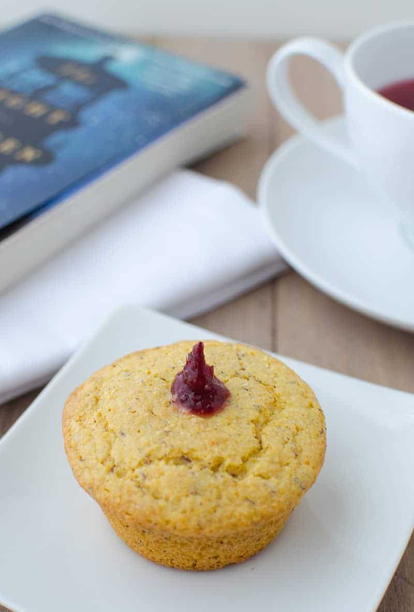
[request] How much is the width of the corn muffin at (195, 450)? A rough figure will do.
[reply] 7 cm
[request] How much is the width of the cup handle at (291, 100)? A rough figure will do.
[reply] 3 cm
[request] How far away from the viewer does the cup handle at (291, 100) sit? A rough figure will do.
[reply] 45 cm
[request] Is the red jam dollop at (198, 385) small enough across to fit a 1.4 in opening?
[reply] yes
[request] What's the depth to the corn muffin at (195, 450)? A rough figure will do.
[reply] 31 cm
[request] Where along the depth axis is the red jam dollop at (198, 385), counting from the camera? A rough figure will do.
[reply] 32 cm
